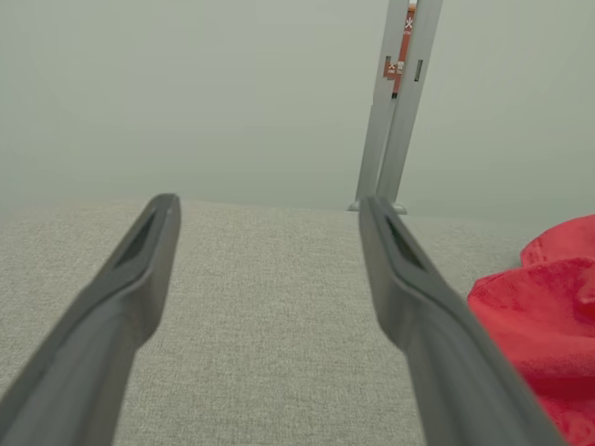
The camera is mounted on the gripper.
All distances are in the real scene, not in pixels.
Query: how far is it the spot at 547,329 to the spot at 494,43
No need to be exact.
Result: 0.56 m.
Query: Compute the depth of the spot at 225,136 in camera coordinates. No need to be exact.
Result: 0.75 m.
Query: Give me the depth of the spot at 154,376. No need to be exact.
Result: 0.28 m.
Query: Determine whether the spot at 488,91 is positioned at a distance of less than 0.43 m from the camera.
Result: Nope.
